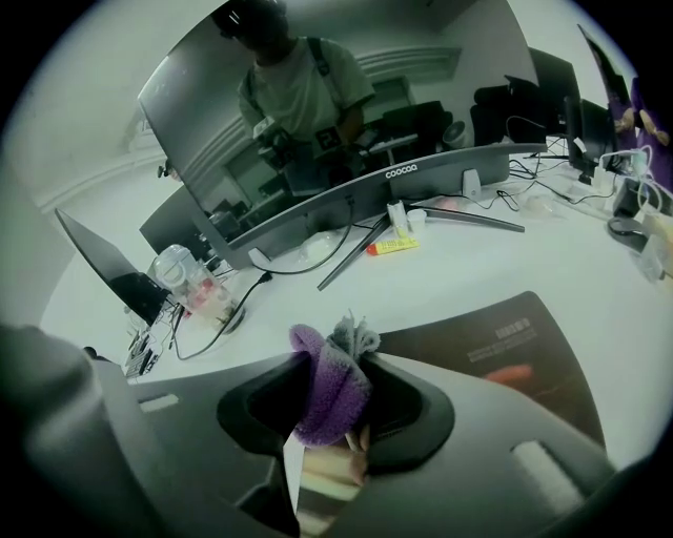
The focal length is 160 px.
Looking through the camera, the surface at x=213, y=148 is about 6 in away.
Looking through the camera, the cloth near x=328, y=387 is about 3 in away.
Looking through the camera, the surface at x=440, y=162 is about 7 in away.
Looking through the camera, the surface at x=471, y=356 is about 4 in away.
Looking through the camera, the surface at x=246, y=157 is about 7 in away.
